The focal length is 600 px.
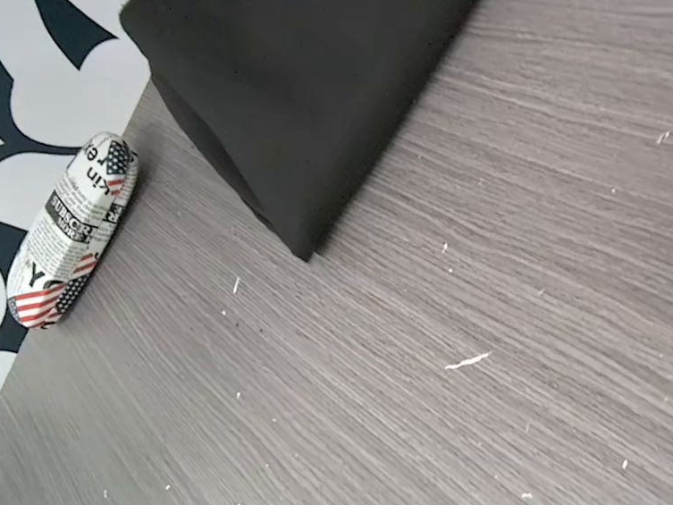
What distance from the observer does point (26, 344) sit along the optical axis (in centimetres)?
60.2

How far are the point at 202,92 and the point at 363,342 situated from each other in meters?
0.17

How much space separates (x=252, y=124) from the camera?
1.196ft

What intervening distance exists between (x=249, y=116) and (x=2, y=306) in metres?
0.41

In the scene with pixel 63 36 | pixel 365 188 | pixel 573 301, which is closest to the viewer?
pixel 573 301

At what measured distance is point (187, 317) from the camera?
0.44 meters

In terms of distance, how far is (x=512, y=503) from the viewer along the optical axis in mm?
227

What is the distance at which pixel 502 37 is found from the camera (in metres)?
0.31

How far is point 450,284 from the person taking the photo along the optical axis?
0.931ft

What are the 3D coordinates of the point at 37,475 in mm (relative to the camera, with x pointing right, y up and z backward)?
(-208, -156, -514)

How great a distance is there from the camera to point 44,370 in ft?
1.84

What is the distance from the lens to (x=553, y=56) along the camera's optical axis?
279 millimetres

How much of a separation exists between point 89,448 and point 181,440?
107 mm

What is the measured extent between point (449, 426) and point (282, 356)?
0.12 m

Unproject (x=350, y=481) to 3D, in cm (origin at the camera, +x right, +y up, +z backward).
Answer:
(0.9, -10.3, -29.2)

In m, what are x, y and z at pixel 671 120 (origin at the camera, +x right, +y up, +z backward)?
(0.137, 0.052, -0.224)

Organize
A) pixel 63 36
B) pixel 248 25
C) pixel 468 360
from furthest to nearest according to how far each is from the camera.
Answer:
1. pixel 63 36
2. pixel 248 25
3. pixel 468 360

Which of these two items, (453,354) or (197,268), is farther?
(197,268)

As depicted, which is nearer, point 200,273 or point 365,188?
point 365,188

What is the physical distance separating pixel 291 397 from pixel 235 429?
0.151 ft

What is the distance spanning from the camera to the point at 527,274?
9.98 inches

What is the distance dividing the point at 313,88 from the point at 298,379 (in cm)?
14.9
